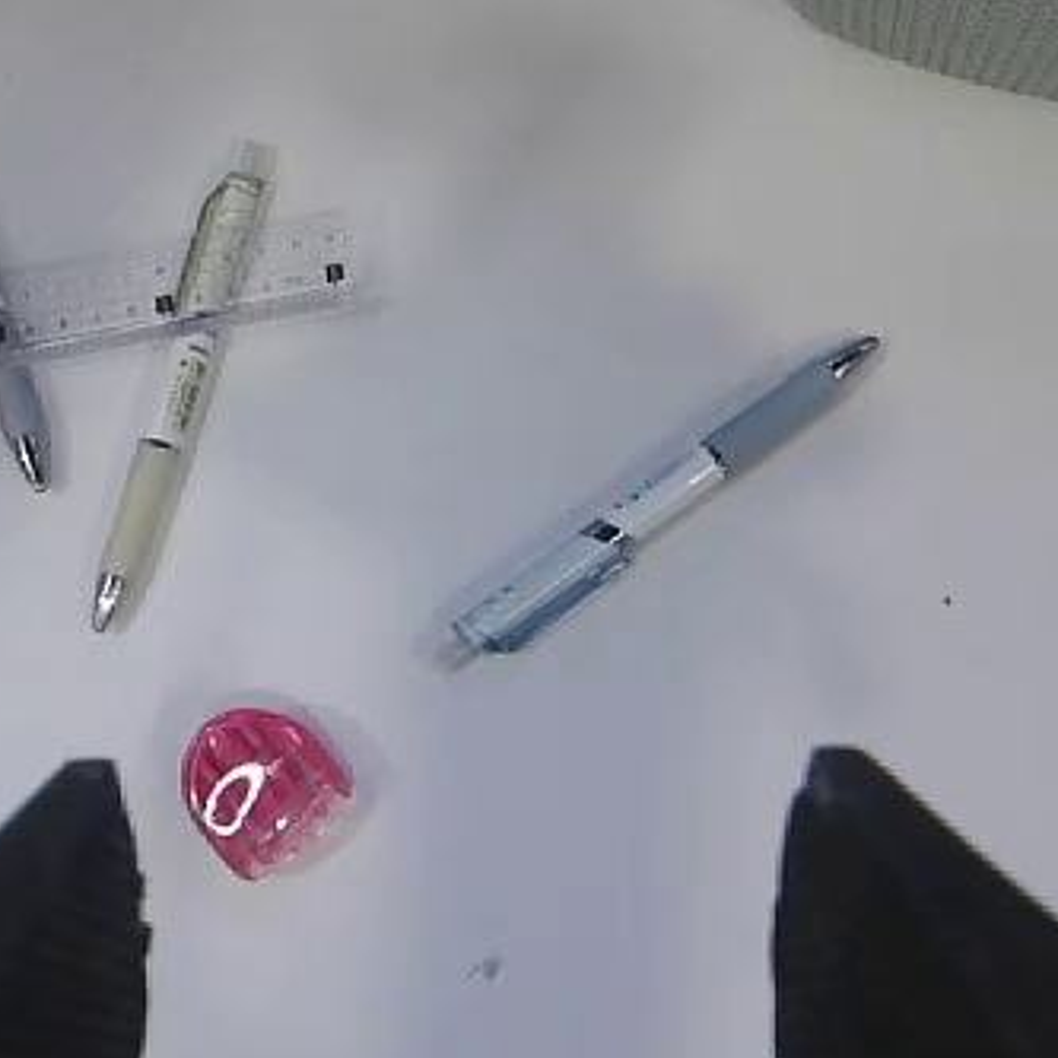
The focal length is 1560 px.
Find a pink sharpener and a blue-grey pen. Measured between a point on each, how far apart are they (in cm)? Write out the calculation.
Pink sharpener: pixel (262, 783), depth ≈ 40.2 cm
Blue-grey pen: pixel (573, 570), depth ≈ 41.3 cm
Gap across the image ≈ 9.8 cm
Depth gap = 41.3 - 40.2 = 1.1 cm
Total distance = √(gap across the image² + depth gap²) = √(9.8² + 1.1²) = 9.9 cm
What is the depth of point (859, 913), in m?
0.098
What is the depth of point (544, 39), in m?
0.463
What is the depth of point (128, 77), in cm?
47.8
